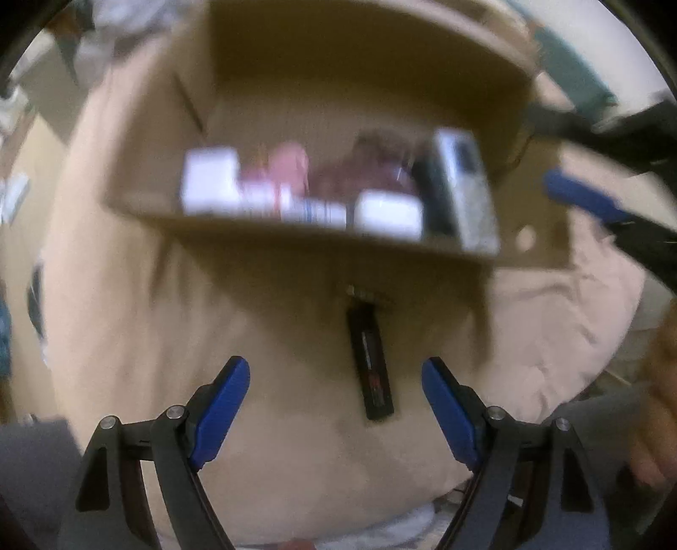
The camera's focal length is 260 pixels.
1. what is distance between the thin black stick located at x=370, y=364 and the spot at pixel x=360, y=194
[centimetres]
12.5
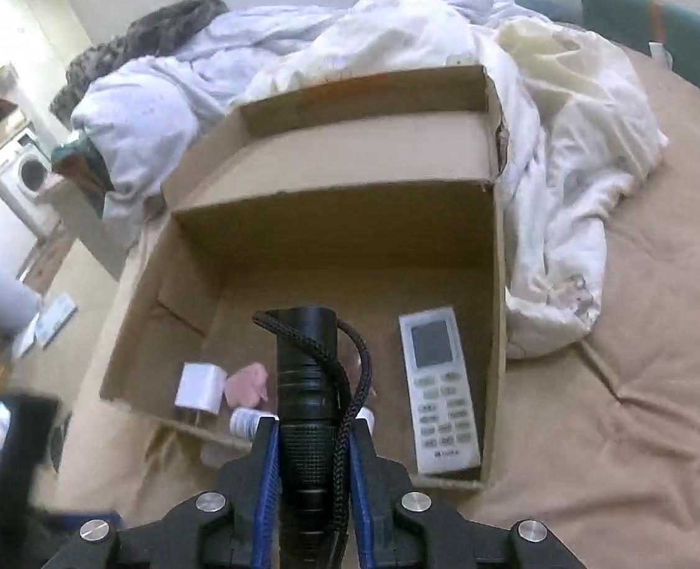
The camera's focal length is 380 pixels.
2. what is distance between the white remote located at x=439, y=388 and the washing machine located at x=27, y=171
[centimetres]
317.0
